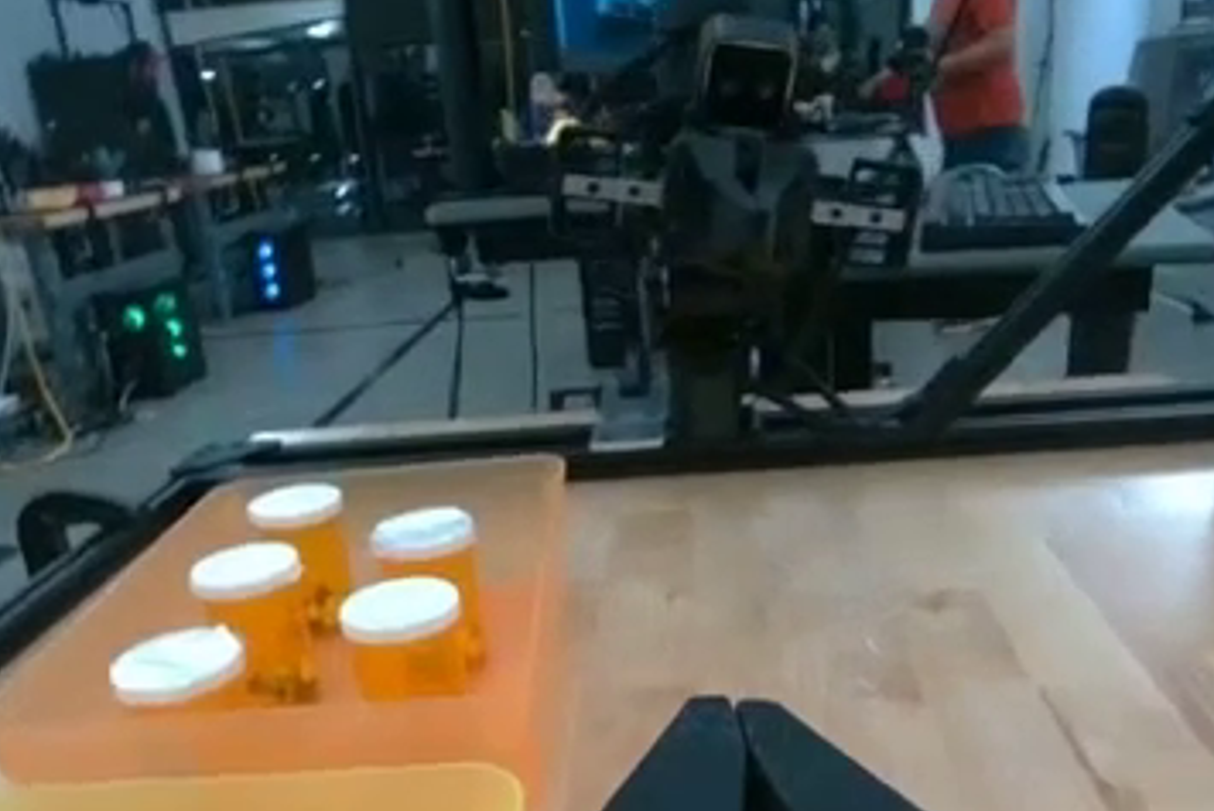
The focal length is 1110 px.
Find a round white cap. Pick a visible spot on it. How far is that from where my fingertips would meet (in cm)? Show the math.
Where the fingertips would meet: at (741, 755), depth: about 11.0 cm
Round white cap: at (186, 665), depth: about 38.4 cm
Forward = object depth - fingertip depth = 38.4 - 11.0 = 27.4 cm
Right of the fingertips: about -16.7 cm
Down from the fingertips: about 1.7 cm
Straight-line distance = sqrt(forward^2 + right^2 + down^2) = sqrt(27.4^2 + (-16.7)^2 + 1.7^2) = 32.1 cm
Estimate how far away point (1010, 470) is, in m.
0.69
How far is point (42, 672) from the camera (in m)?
0.40
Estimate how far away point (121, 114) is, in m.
4.57
